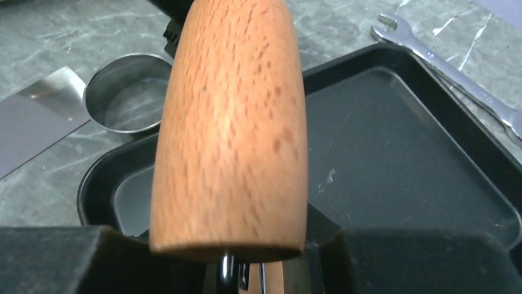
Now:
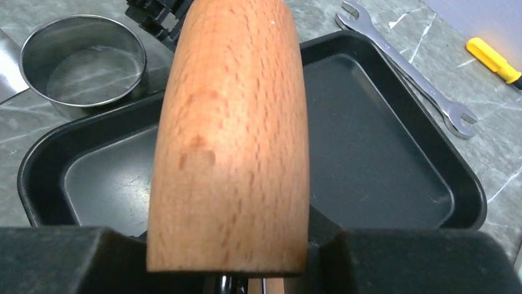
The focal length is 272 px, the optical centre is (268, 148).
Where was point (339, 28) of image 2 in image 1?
[375, 41]
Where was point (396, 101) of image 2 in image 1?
[442, 112]
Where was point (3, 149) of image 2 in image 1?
[70, 170]
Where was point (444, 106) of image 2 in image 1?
[505, 115]
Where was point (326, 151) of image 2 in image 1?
[362, 169]
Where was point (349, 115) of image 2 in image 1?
[388, 130]
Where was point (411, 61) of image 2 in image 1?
[460, 68]
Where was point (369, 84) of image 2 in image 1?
[410, 96]
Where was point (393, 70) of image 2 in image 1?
[437, 80]
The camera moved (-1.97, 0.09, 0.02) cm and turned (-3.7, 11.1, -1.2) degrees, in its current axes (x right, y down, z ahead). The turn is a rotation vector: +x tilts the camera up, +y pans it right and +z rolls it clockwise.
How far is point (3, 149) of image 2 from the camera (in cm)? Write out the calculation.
Match in image 1: (70, 170)
Lens distortion: small
With the camera's turn undone = (70, 170) rotated by (3.7, -11.1, 1.2) degrees = (-25, 149)
Disparity in x = -25 - 3 = -28 px
Pixels from centre = -25 - 268 = -293 px
Depth = (focal length * move right - pixels from centre * move ahead) / disparity = (272 * (-1.97) - (-293) * 0.02) / (-28) = (-535.84 - (-5.86)) / (-28) = -529.98 / (-28) = 18.9 cm
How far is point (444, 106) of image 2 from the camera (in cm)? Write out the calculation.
Match in image 1: (505, 115)
Lens distortion: small
With the camera's turn undone = (505, 115) rotated by (3.7, -11.1, 1.2) degrees = (427, 106)
Disparity in x = 427 - 444 = -17 px
Pixels from centre = 427 - 268 = 159 px
Depth = (focal length * move right - pixels from centre * move ahead) / disparity = (272 * (-1.97) - 159 * 0.02) / (-17) = (-535.84 - 3.18) / (-17) = -539.02 / (-17) = 31.7 cm
